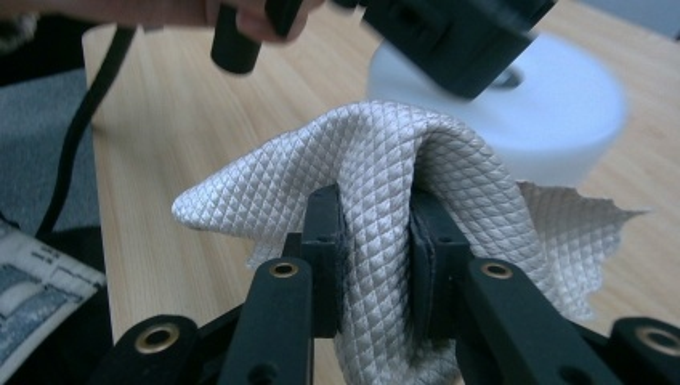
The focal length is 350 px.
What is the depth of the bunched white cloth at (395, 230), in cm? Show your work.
Actual size ≈ 6.1 cm
Edge pixels: (336, 349), (453, 118)
Size in the image = √((453 - 336)² + (349 - 118)²) = 259 px
Depth = focal length · actual size / size in the image = 350 · 6.1 / 259 = 8.2 cm
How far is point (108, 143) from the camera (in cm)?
27.6
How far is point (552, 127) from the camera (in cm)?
10.0
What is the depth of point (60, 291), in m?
0.213
